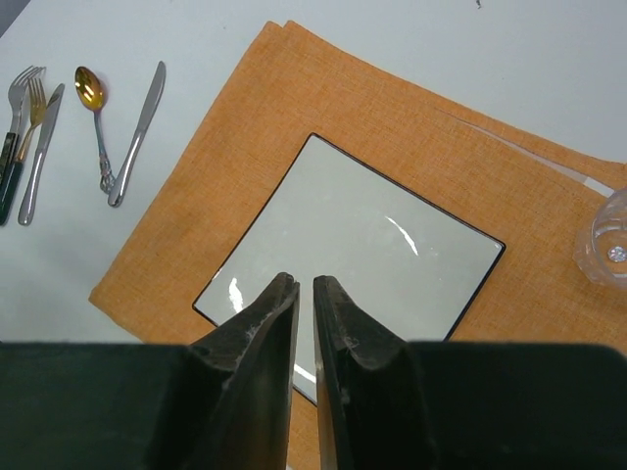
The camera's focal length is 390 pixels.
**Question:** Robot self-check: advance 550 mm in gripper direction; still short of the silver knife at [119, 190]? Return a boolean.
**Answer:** False

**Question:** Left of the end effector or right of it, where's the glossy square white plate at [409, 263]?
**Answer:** From what I can see, right.

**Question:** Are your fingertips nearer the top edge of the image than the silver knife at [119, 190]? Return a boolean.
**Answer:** False.

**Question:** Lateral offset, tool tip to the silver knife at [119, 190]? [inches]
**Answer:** It's 9 in left.

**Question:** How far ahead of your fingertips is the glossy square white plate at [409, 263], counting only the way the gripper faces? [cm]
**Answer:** Estimated 13 cm.

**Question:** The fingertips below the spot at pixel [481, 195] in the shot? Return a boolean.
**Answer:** True.

